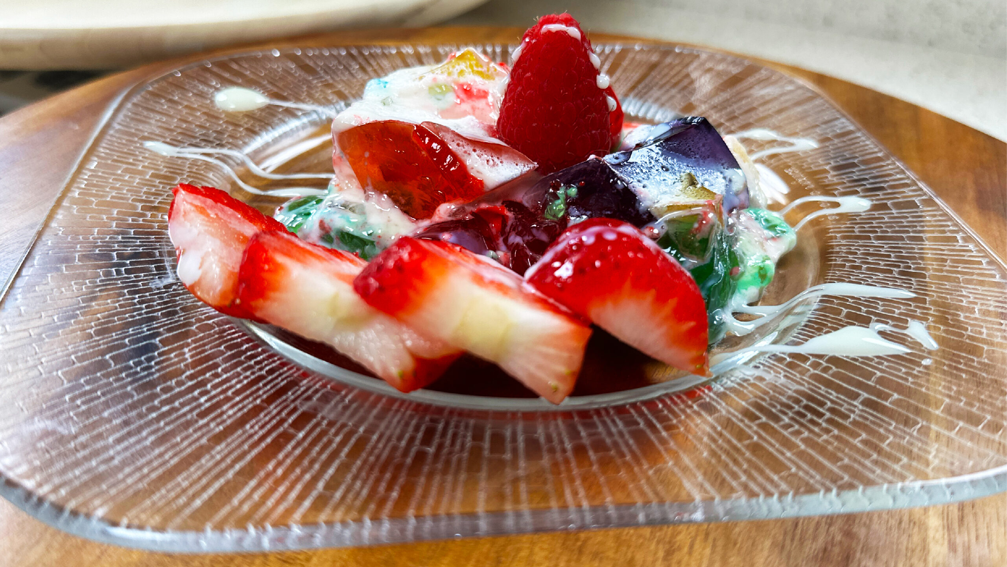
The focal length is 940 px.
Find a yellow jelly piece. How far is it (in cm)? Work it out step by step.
Pixel: (469, 67)
Endpoints: (430, 70), (504, 71)
Apparent span = √((504 - 430)² + (71 - 70)²) = 74 px
Actual span ≈ 1.5 cm
Distance = focal length × actual span / apparent span = 940 × 1.5 / 74 = 19.1 cm
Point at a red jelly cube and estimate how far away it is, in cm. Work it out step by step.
Pixel: (408, 165)
Endpoints: (336, 134), (477, 196)
Apparent span = √((477 - 336)² + (196 - 134)²) = 154 px
Actual span ≈ 2.8 cm
Distance = focal length × actual span / apparent span = 940 × 2.8 / 154 = 17.1 cm
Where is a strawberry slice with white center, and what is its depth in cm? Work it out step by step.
Pixel: (478, 312)
Endpoints: (374, 259), (579, 364)
Apparent span = √((579 - 374)² + (364 - 259)²) = 230 px
Actual span ≈ 3.4 cm
Distance = focal length × actual span / apparent span = 940 × 3.4 / 230 = 13.9 cm
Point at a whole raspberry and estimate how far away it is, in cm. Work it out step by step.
Pixel: (557, 98)
Endpoints: (553, 15), (561, 169)
Apparent span = √((561 - 553)² + (169 - 15)²) = 154 px
Actual span ≈ 2.8 cm
Distance = focal length × actual span / apparent span = 940 × 2.8 / 154 = 17.1 cm
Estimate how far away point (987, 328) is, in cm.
15.3
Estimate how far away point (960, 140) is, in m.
0.22
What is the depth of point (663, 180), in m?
0.16
